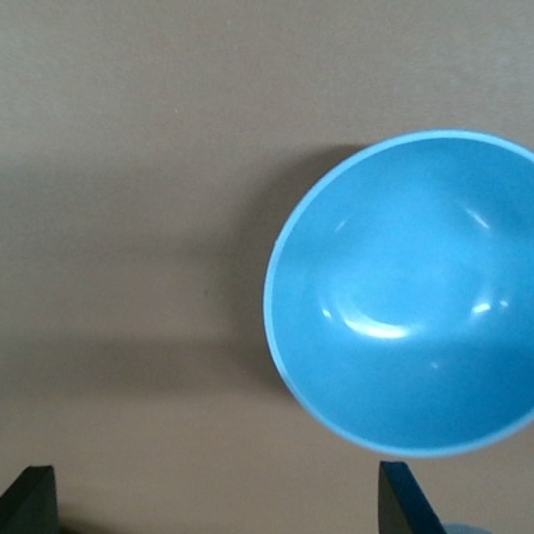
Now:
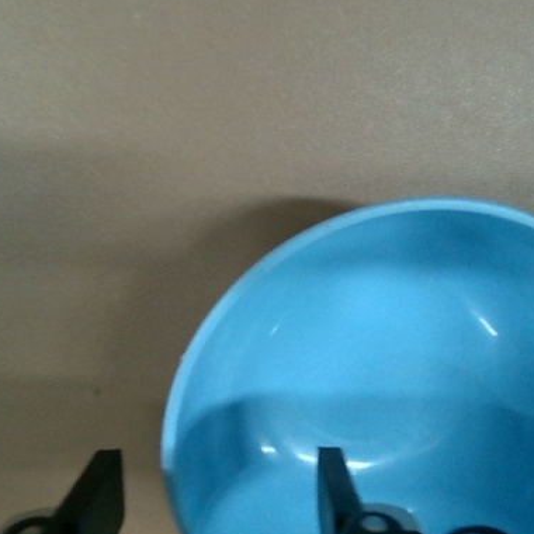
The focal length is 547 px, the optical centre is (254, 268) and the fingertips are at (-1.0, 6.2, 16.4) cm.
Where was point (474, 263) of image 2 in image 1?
[471, 178]
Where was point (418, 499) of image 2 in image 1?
[438, 354]
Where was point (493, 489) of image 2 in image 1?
[492, 340]
